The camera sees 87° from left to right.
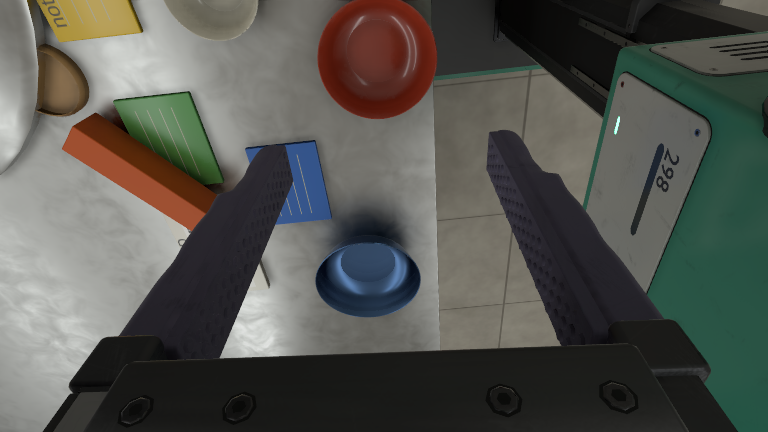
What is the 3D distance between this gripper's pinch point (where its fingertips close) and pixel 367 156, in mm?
489

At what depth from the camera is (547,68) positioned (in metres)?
0.809

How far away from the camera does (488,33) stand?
111.9 cm

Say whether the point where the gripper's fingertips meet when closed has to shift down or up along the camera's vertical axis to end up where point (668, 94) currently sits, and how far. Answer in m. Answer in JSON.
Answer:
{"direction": "up", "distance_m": 0.040}

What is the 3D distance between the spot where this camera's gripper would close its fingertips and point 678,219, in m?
0.164

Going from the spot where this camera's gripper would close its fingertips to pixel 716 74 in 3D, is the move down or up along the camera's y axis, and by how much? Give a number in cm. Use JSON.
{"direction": "up", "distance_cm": 4.6}

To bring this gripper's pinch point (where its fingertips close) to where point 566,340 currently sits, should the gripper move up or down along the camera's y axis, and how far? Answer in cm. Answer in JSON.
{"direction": "down", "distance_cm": 5.1}

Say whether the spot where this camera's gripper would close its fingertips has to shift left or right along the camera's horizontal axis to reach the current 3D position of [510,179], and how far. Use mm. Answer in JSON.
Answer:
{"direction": "right", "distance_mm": 39}

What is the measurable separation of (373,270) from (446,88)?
0.903 meters

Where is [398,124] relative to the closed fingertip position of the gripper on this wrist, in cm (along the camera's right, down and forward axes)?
(2.1, -11.5, 45.3)

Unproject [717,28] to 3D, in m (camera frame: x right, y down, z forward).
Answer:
(0.342, -0.192, 0.416)

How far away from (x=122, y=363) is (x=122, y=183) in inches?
24.58

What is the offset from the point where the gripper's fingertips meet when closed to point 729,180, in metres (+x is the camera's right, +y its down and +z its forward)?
(0.152, 0.008, 0.014)

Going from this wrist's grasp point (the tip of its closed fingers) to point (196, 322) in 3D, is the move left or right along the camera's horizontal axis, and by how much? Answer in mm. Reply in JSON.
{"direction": "left", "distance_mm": 42}

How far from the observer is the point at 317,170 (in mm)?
652

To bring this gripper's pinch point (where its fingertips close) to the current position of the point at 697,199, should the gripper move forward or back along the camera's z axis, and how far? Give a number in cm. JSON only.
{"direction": "forward", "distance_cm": 3.4}

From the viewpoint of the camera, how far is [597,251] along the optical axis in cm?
9.4

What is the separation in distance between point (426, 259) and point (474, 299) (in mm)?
1431

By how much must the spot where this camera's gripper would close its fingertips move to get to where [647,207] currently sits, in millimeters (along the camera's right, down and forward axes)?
(153, 19, 72)

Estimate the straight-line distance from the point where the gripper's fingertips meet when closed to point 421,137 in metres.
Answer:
0.481
